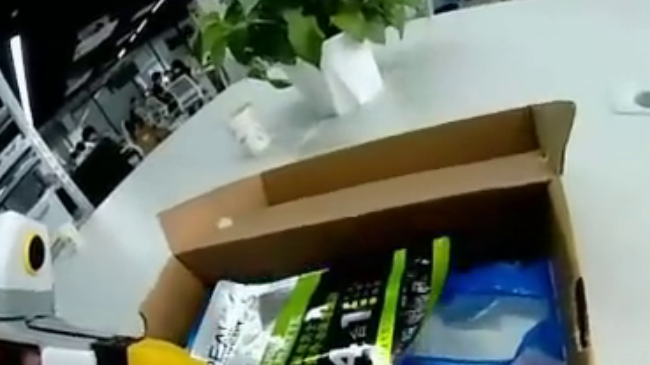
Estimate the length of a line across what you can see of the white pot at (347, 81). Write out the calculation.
Physical size ≈ 13.0 cm
Edges: (305, 96), (372, 56)
Size in pixels = √((372 - 305)² + (96 - 56)²) = 78 px
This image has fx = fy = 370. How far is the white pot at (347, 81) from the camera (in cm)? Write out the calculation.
Depth = focal length × physical size / size in pixels = 370 × 13.0 / 78 = 61.7 cm
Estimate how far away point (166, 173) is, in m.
0.907
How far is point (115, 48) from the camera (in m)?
4.491
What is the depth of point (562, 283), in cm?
14.4
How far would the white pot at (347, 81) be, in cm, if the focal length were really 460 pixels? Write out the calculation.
Depth = focal length × physical size / size in pixels = 460 × 13.0 / 78 = 76.7 cm
